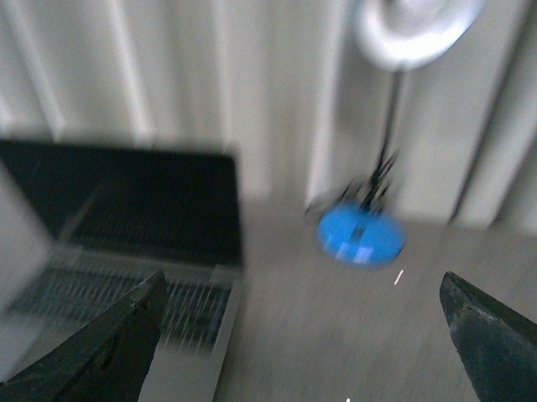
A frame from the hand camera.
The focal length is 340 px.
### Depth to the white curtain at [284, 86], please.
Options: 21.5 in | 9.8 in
21.5 in

